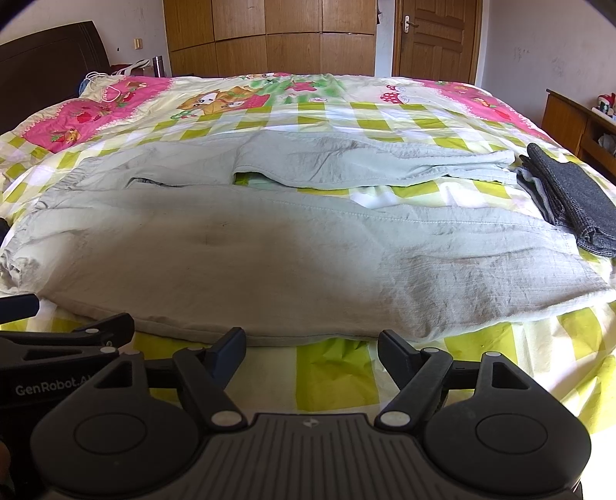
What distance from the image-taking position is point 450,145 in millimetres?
387

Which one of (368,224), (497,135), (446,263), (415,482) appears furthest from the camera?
(497,135)

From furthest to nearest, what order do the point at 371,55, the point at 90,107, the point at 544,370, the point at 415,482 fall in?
the point at 371,55, the point at 90,107, the point at 544,370, the point at 415,482

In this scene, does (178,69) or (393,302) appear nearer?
(393,302)

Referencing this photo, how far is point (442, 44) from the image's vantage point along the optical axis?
1970 mm

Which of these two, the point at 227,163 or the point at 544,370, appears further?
the point at 227,163

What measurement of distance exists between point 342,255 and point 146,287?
6.19 inches

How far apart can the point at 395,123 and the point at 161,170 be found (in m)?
0.404

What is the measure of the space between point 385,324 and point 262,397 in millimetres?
87

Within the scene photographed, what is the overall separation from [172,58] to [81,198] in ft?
7.565

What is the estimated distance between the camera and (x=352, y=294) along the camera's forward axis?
19.8 centimetres

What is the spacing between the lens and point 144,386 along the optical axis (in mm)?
62

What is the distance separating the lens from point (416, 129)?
44.4cm

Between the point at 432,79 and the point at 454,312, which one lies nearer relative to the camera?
the point at 454,312

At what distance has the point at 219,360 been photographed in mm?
99

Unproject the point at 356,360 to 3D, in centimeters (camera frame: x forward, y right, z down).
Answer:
(16.4, 2.8, 5.7)

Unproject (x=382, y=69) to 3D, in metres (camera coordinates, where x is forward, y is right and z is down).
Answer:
(2.245, 0.710, -1.916)

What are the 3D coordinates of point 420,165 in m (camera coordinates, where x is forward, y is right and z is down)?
(0.322, 0.137, -0.124)

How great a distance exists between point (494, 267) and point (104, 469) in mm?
264

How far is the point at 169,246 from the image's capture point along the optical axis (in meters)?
0.231

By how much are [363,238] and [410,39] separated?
2.913 m

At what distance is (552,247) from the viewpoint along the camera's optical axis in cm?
21.8

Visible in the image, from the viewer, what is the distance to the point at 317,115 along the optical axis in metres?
0.497
